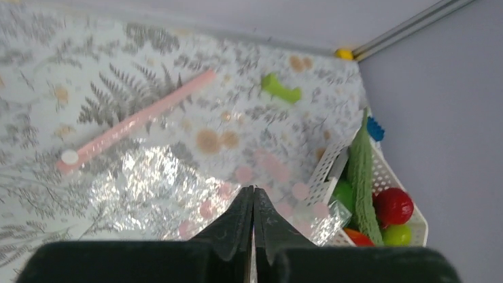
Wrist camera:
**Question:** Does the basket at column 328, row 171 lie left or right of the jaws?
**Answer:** Right

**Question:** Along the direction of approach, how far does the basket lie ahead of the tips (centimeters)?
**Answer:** Roughly 24 centimetres

